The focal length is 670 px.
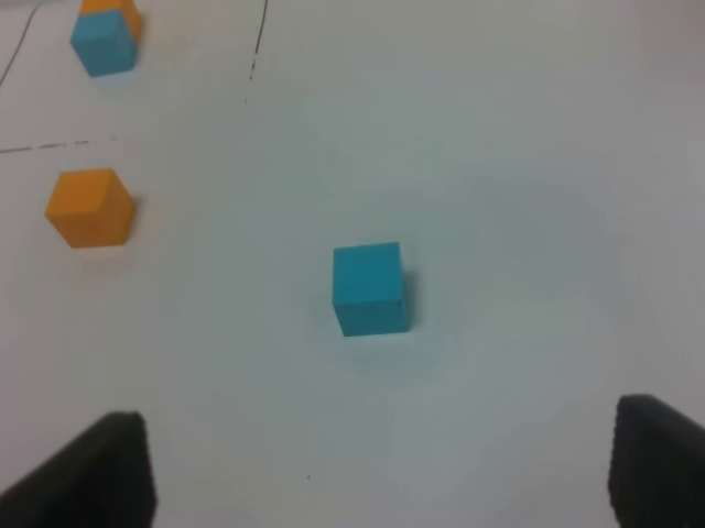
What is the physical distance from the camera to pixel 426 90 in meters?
0.540

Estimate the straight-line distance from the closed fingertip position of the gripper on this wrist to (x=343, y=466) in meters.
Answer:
0.264

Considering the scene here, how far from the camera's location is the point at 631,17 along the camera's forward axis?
1.835 feet

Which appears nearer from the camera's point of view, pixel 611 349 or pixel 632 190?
pixel 611 349

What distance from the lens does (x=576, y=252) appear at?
428mm

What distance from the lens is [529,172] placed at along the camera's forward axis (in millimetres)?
473

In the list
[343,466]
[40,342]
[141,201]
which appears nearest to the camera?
[343,466]

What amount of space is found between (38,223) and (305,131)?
214mm

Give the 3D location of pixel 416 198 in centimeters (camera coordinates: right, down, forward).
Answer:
(4.4, -4.7, 47.6)

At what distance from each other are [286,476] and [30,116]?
1.346 ft

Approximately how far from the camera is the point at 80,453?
10.0cm

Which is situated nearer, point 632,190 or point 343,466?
point 343,466

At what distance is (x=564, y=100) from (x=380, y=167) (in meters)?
0.149

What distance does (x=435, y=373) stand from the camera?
39.6cm

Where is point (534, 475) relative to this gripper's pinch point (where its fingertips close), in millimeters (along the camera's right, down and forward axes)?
(92, 81, 234)

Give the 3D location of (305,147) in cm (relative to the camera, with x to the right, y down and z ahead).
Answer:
(-3.9, -9.2, 52.4)

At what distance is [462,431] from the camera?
37.3 centimetres

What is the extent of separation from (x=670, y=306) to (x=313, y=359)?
214mm

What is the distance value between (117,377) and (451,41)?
1.243ft

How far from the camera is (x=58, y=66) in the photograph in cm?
63.2

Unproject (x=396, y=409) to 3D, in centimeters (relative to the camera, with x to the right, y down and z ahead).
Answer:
(2.3, 8.3, 38.6)

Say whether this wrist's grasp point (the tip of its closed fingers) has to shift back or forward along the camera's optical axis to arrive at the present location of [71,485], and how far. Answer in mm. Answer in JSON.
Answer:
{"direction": "back", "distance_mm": 28}

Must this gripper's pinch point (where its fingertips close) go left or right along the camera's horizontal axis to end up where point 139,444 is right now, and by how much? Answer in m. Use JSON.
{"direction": "left", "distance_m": 0.038}

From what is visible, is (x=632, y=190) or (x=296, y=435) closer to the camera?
(x=296, y=435)

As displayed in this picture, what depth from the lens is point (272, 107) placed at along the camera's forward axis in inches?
21.97

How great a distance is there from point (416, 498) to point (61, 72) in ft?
1.659

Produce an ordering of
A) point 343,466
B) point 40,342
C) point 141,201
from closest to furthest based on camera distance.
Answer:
point 343,466 < point 40,342 < point 141,201
